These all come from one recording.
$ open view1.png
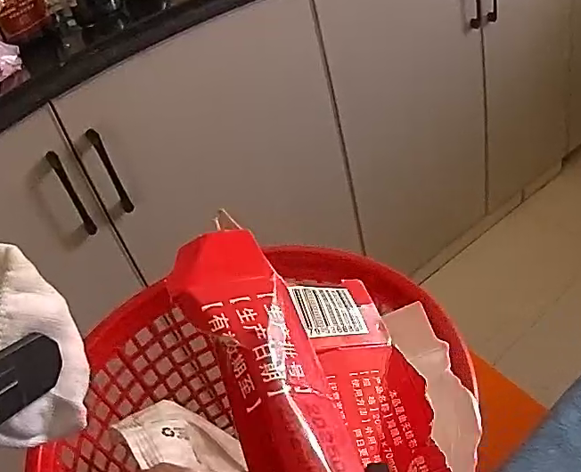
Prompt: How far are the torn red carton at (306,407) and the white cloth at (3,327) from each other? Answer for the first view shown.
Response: Approx. 11 centimeters

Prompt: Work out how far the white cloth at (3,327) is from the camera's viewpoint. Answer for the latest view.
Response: Approx. 15 centimeters

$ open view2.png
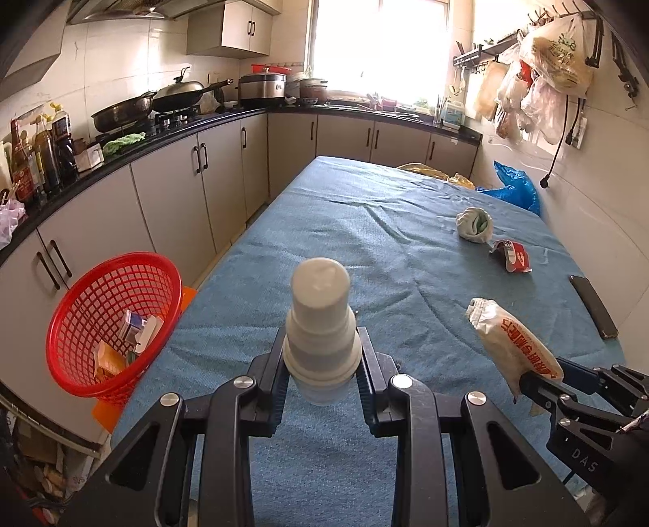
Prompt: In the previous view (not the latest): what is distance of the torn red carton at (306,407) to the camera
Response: Approx. 9 centimeters

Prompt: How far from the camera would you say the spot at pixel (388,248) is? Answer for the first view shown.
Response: Approx. 111 centimeters

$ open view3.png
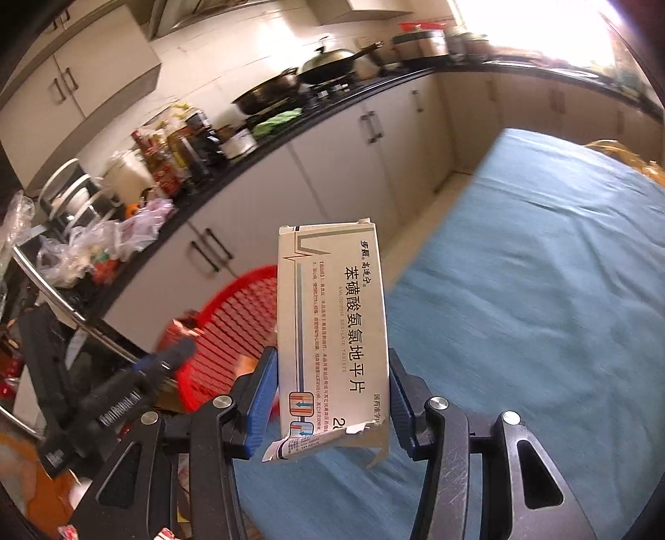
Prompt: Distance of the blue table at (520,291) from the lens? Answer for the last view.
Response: Approx. 17 centimeters

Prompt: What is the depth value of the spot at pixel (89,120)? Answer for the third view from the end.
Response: Approx. 64 centimeters

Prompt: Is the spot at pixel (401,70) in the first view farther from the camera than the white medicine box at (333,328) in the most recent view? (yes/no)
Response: Yes

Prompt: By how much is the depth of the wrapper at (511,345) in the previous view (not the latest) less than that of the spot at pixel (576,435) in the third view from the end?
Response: 5 centimeters

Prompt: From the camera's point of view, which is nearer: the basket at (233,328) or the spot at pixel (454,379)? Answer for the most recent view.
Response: The spot at pixel (454,379)

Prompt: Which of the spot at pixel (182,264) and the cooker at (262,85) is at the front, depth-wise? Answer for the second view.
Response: The spot at pixel (182,264)

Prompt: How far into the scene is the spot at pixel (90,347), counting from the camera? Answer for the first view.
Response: Approx. 27 centimeters

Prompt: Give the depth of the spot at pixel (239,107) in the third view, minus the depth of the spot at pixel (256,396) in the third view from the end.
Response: 73 centimeters

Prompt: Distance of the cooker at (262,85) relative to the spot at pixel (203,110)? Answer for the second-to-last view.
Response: Approx. 42 centimeters

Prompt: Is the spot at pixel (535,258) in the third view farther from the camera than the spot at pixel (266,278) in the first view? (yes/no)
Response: Yes

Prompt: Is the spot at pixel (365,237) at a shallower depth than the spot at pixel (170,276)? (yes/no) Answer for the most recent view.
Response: Yes

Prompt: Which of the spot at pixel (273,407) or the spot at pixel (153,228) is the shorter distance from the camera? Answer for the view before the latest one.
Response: The spot at pixel (273,407)

